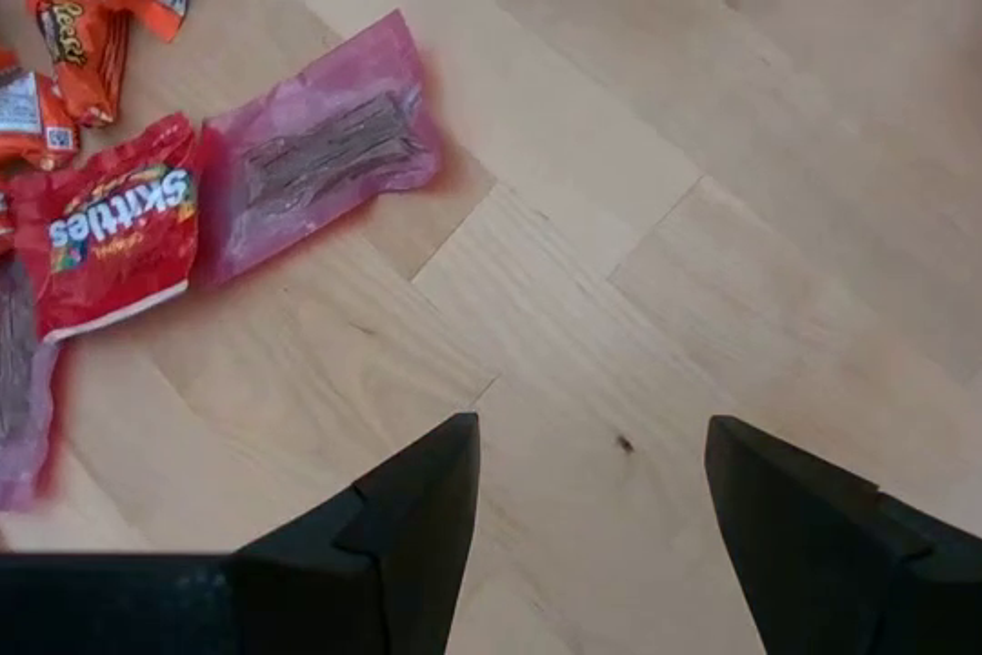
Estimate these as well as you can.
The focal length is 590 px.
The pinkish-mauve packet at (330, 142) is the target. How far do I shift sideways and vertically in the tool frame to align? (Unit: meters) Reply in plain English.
The in-plane displacement from the gripper axis to the pinkish-mauve packet at (330, 142) amounts to 0.088 meters left and 0.045 meters up.
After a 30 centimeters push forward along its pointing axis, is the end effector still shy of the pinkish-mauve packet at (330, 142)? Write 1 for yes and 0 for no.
0
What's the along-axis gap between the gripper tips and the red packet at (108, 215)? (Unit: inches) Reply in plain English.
Along where the gripper points, the separation between its tips and the red packet at (108, 215) is 5.0 inches.
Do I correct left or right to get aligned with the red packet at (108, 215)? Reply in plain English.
The red packet at (108, 215) lies to the gripper's left.
